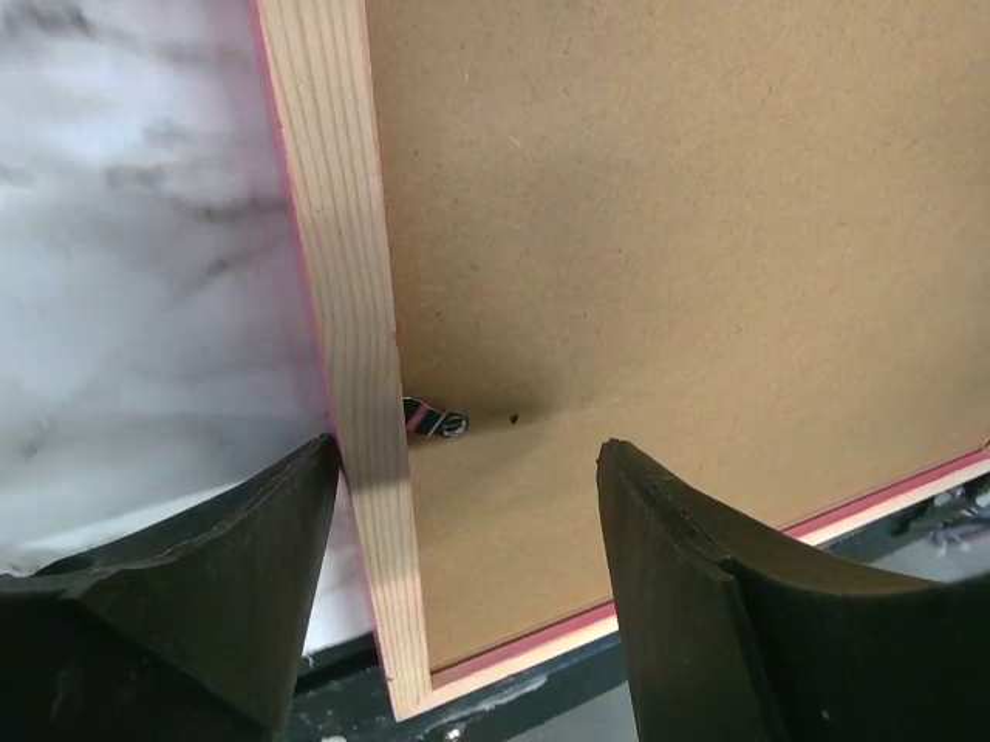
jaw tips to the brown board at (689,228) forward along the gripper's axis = 0.05 m
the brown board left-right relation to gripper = right
